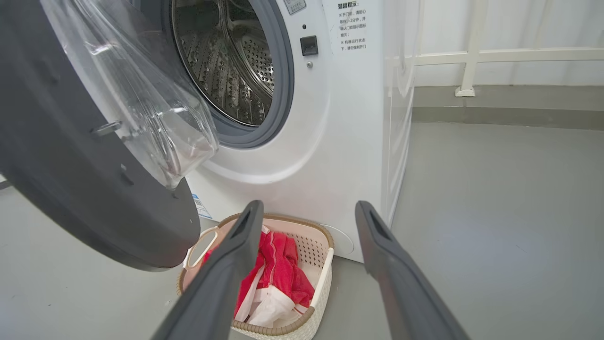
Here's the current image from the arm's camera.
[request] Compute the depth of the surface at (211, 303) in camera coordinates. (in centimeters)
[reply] 6.3 cm
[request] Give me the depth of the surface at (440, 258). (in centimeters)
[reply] 56.1 cm
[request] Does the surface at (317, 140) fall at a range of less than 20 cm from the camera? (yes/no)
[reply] No
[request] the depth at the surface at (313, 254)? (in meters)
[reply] 0.572 m
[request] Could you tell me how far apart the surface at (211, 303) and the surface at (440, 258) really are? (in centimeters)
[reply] 63.5 cm
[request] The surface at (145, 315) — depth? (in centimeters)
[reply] 59.5 cm
